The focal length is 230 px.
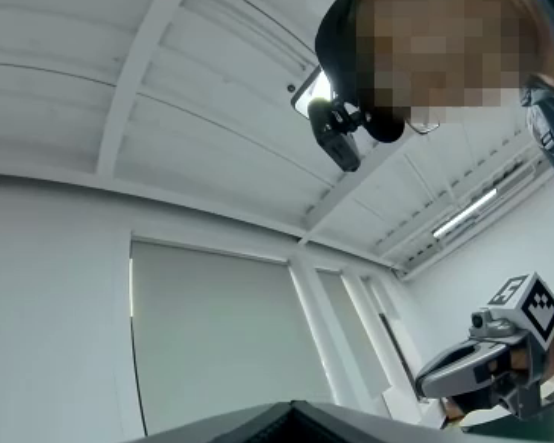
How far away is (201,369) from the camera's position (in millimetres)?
1114

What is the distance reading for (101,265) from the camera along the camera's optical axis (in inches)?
41.56

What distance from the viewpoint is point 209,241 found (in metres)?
1.797

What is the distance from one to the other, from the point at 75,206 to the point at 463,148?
3672 mm

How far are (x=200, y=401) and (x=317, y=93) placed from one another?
179.0cm

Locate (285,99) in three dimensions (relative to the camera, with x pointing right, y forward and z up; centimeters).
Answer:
(5.1, 151.2, 81.2)

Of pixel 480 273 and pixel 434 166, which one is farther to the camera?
pixel 480 273

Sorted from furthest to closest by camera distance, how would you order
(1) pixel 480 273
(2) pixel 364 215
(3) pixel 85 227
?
1. (1) pixel 480 273
2. (2) pixel 364 215
3. (3) pixel 85 227

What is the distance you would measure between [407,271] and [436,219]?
5.438 ft

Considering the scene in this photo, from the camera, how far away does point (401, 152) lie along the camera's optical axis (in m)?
1.937

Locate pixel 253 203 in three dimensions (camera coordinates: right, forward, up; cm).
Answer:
(-21.4, 213.2, 17.0)

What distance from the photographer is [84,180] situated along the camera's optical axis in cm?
119.1

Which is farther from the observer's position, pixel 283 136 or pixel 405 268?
pixel 405 268

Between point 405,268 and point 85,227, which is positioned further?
point 405,268

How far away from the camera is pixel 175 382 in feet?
3.170

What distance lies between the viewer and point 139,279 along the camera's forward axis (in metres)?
1.289

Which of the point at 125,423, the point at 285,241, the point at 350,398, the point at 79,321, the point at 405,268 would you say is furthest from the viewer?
the point at 405,268

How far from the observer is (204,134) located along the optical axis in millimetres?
1517

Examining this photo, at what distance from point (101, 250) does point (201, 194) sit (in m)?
0.903

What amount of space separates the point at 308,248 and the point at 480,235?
3565 millimetres

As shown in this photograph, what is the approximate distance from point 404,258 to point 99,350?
4772 millimetres

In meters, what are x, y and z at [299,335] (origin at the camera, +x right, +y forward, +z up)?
(0.192, 1.797, -0.977)

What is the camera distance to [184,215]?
1.724 metres
